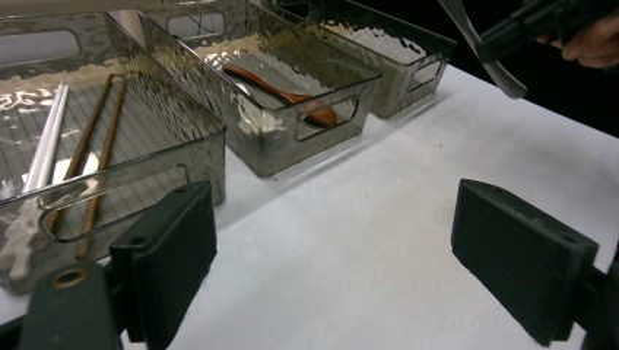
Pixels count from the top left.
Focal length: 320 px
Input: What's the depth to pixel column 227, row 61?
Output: Looks like 46 centimetres.
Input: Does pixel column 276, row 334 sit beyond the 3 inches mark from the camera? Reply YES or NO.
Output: YES
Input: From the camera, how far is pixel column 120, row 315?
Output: Close to 6 centimetres.
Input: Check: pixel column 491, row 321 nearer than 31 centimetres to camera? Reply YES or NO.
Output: YES
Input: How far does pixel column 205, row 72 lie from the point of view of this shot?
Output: It's roughly 30 centimetres from the lens.
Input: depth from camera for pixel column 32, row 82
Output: Somewhere near 34 centimetres.
